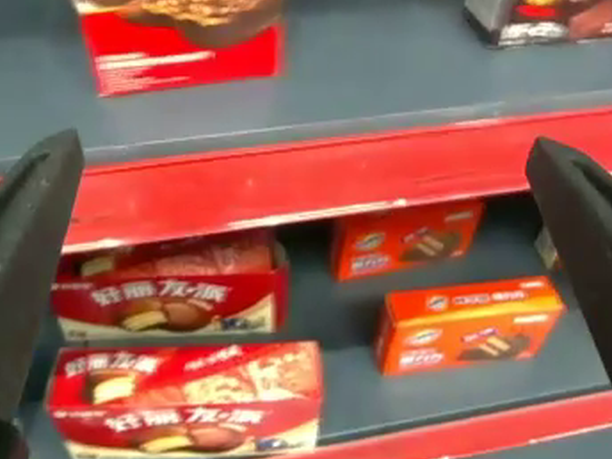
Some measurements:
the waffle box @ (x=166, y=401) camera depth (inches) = 18.9
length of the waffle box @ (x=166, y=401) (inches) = 9.0
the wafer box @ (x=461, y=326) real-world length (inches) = 7.0
